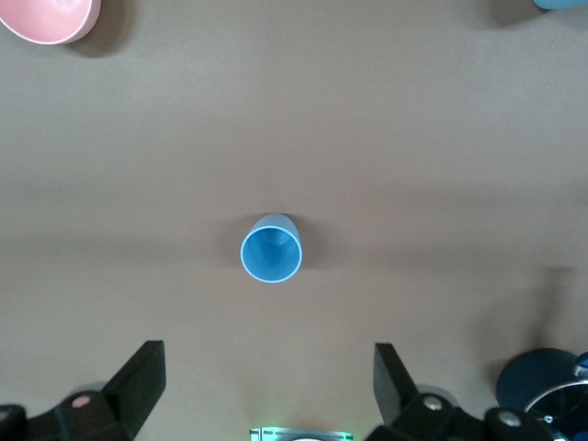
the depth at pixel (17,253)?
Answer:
590 mm
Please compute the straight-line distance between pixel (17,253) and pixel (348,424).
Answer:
660 mm
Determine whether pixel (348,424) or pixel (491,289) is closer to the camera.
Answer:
pixel (491,289)
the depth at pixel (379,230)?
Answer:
549 mm
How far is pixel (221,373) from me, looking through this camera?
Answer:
646 mm
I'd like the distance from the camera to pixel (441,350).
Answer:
610 mm
